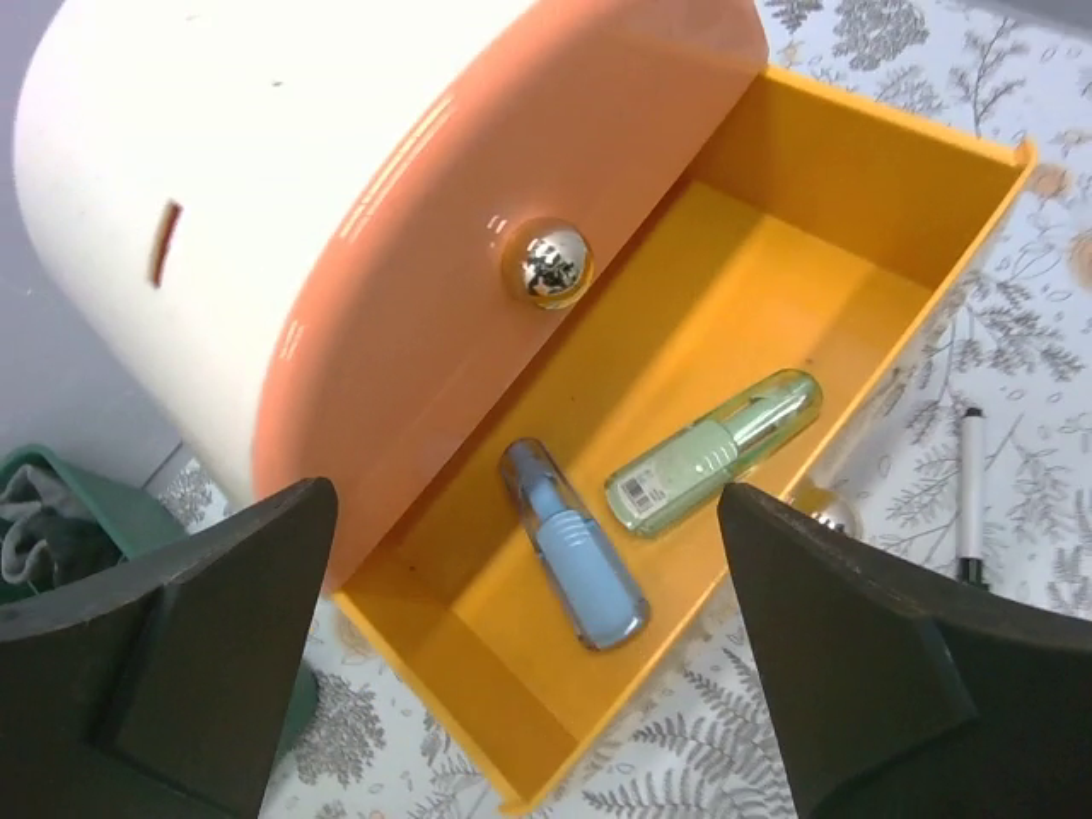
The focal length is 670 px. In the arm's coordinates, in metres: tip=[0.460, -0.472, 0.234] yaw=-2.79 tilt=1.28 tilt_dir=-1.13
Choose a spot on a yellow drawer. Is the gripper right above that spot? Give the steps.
Yellow drawer: pixel (809, 246)
Going straight down, the gripper lands at: (606, 564)
Offset right in the picture ≈ 0.085 m
Offset up in the picture ≈ 0.123 m
Picture right, in the arm's axes = (cos(yaw), sin(yaw)) = (cos(-2.79), sin(-2.79)) = (-0.939, -0.344)
Picture up, in the arm's axes = (-sin(yaw), cos(yaw)) = (0.344, -0.939)
Move = offset right · picture right + offset up · picture up = 0.085 · (-0.939, -0.344) + 0.123 · (0.344, -0.939) = (-0.038, -0.145) m
Goal = tip + move = (0.460, -0.472) + (-0.038, -0.145) = (0.422, -0.617) m
Length of the move = √((-0.038)² + (-0.145)²) = 0.150 m
Lined up (within 0.02 m)? 0.150 ≥ 0.02, so no
